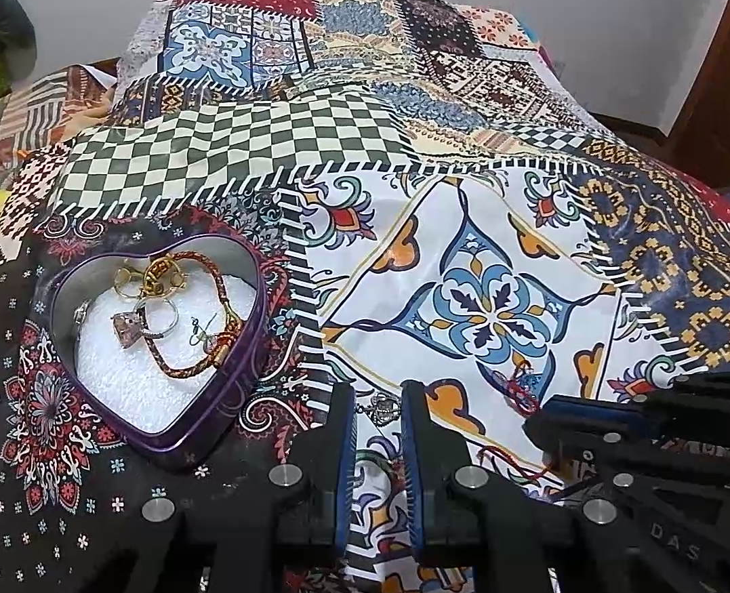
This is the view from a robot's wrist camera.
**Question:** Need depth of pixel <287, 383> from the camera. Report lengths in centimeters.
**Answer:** 17.8 centimeters, roughly.

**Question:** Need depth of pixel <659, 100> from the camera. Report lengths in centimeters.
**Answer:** 166.7 centimeters, roughly.

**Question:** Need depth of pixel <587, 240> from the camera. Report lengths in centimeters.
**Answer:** 25.9 centimeters, roughly.

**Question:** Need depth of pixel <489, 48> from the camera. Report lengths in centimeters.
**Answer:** 63.4 centimeters, roughly.

